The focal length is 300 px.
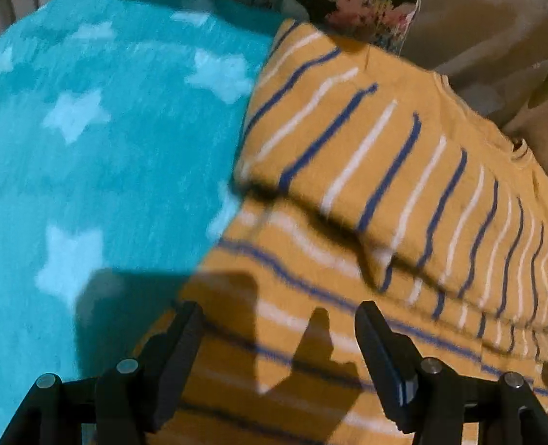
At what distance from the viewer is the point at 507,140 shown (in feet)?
0.83

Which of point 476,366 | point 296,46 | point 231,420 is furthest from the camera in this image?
point 296,46

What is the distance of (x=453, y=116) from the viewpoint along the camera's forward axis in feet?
0.76

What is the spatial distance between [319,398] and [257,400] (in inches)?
1.30

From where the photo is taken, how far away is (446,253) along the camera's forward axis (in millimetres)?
153

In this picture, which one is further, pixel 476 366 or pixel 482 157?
pixel 482 157

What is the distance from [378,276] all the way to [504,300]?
4.22 inches

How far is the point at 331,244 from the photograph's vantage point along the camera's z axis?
0.16 metres

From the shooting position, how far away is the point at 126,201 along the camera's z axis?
0.16 meters

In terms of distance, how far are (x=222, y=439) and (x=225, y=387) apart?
30 mm

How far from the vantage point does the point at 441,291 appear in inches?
6.17

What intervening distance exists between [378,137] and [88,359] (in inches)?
8.11

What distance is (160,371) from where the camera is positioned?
0.07m

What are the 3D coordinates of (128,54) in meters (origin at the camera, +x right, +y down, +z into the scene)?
(-0.117, -0.135, 0.193)

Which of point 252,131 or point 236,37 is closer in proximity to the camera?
point 252,131

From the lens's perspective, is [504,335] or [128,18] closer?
[504,335]

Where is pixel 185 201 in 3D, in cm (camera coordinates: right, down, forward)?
(-5.0, -1.2, 16.4)

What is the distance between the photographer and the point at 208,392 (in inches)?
5.07

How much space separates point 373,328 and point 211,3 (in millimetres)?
301

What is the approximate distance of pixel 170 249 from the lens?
0.15 meters

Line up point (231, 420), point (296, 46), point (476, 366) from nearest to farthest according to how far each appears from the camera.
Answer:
1. point (231, 420)
2. point (476, 366)
3. point (296, 46)

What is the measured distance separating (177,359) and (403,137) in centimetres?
17.4

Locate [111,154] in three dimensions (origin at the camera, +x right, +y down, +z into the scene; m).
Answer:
(-0.101, -0.043, 0.163)
